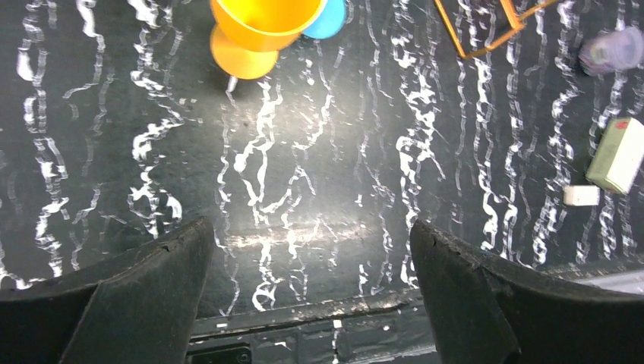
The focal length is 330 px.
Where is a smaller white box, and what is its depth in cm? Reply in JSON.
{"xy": [580, 195], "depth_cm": 53.4}
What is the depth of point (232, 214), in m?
0.388
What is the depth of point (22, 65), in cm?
31.8
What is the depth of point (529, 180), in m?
0.517
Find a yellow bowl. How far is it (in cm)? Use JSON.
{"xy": [276, 14], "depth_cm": 30.4}
